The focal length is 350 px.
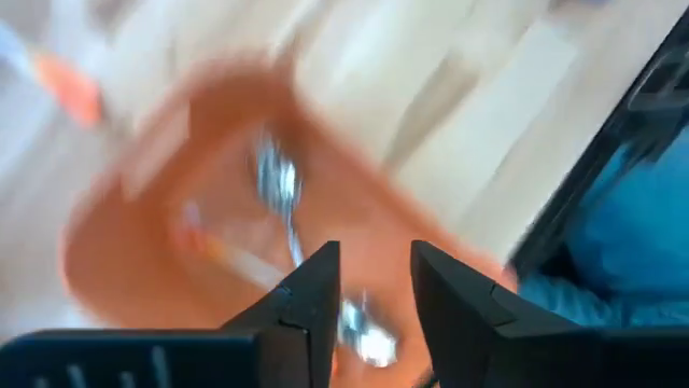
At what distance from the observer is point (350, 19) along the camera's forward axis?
0.771 feet

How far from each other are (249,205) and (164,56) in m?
0.109

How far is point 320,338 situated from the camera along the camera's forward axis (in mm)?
66

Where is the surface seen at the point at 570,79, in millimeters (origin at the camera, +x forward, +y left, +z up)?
(264, -171, 90)

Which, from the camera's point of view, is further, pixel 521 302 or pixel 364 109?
pixel 364 109

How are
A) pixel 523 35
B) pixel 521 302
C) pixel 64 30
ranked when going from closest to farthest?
pixel 521 302
pixel 64 30
pixel 523 35

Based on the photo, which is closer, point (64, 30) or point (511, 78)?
point (64, 30)

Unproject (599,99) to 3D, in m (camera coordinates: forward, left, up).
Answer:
(0.269, -0.197, 0.076)

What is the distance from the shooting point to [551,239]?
0.276m

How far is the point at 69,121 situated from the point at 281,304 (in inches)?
9.10

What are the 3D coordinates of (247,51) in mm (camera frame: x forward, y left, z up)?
(227, 65, 95)

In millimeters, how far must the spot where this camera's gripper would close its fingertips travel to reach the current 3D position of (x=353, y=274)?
149

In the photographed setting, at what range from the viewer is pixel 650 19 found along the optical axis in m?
0.269

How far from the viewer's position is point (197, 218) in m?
0.234

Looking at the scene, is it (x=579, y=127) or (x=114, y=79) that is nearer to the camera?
(x=114, y=79)

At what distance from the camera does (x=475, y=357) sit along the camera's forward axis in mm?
65

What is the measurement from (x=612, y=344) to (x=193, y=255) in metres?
0.239

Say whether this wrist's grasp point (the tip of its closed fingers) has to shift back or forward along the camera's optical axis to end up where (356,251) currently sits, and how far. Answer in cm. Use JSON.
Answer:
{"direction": "forward", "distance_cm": 14.4}

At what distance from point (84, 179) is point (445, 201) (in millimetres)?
245

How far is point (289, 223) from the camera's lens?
0.797ft

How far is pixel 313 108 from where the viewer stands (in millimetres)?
238

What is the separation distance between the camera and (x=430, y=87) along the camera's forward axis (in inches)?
9.78

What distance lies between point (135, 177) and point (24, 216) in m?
0.071

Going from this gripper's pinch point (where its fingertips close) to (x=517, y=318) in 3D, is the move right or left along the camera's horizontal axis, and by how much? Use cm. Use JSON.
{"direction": "right", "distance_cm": 2.0}

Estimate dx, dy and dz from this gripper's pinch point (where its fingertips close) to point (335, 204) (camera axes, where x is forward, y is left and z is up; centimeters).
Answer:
(13.7, 1.8, 1.4)

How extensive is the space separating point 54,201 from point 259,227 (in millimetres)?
130

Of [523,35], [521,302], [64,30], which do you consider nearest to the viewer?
[521,302]
